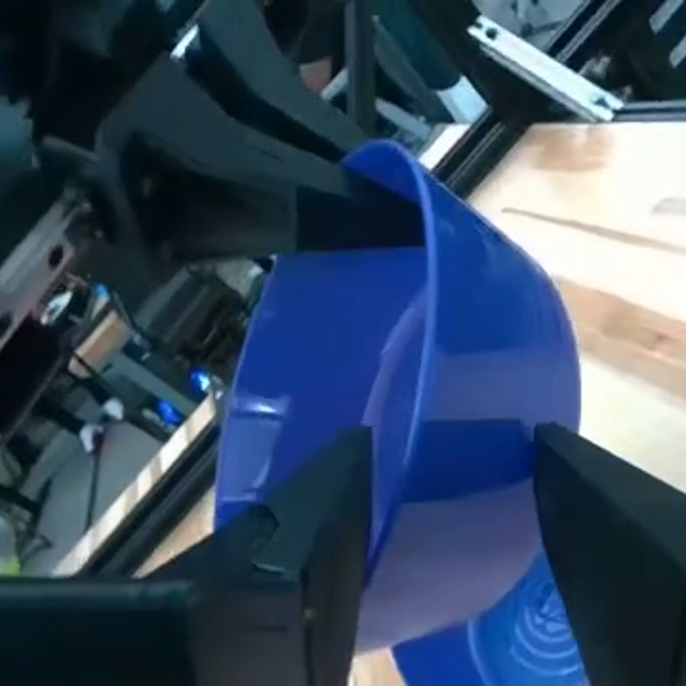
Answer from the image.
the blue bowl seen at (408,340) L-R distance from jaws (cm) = left 0.9
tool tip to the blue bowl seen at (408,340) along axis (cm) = 8.1
